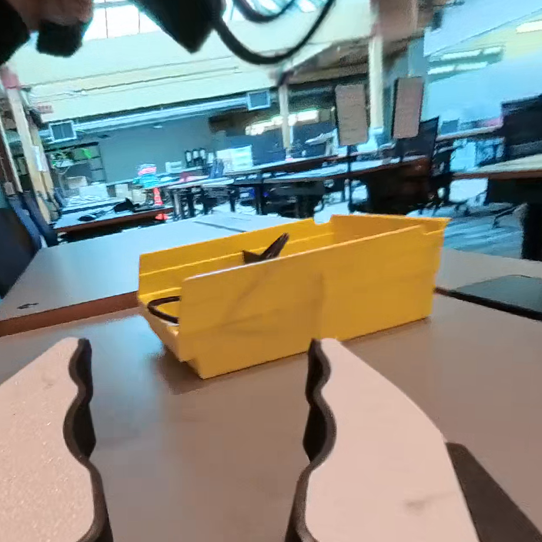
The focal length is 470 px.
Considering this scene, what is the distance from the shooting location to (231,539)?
0.754 ft

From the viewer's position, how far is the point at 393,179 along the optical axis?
3.732m

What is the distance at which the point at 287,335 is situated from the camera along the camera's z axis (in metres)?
0.470

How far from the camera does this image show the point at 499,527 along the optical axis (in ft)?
0.238

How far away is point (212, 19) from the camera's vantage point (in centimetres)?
37.6

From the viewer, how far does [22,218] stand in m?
2.991

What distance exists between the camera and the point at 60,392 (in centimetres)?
9.3

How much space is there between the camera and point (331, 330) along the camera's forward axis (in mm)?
492

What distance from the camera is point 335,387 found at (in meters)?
0.105
